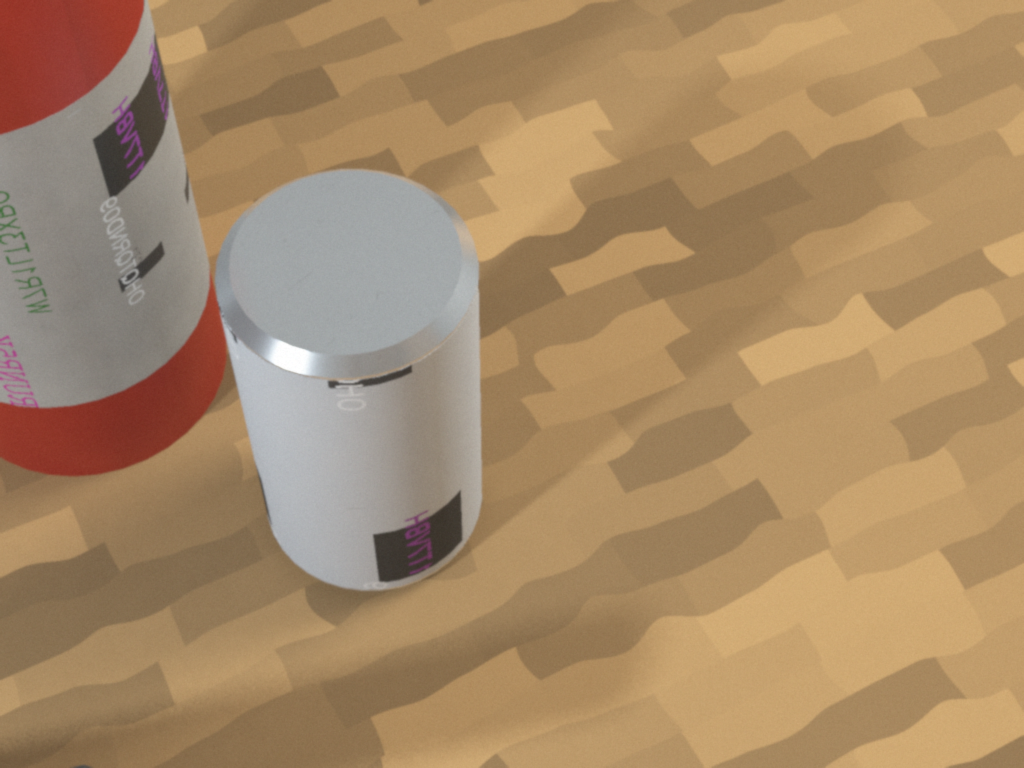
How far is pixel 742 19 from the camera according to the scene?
63.8 centimetres

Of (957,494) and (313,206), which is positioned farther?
(957,494)

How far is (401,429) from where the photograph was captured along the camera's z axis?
43.0 centimetres

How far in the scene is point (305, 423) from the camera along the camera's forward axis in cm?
42.5

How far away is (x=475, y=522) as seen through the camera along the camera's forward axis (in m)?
0.511

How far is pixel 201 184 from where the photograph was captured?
0.591 metres

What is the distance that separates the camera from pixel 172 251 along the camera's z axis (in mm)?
475

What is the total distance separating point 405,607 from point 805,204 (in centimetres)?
20.5

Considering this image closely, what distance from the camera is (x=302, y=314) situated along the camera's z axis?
16.15 inches

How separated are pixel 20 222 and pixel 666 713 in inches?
8.81

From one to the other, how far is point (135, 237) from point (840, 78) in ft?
0.946

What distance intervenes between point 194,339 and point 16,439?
0.203ft

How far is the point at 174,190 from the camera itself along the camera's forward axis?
0.465 meters

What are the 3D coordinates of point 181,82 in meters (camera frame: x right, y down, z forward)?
(-0.121, -0.111, 0.618)

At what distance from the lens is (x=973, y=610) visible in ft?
1.648

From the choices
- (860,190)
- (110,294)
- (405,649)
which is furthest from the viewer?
(860,190)

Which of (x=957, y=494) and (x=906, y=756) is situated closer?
(x=906, y=756)

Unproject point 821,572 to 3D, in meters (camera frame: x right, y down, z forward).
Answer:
(0.094, 0.057, 0.509)

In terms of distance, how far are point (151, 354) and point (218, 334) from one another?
1.76 inches

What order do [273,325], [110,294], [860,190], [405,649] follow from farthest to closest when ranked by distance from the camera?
[860,190], [405,649], [110,294], [273,325]

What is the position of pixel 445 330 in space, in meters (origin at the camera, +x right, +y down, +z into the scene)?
(-0.016, -0.013, 0.412)

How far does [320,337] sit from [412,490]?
0.067 metres

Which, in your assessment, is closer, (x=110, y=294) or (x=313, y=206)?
(x=313, y=206)
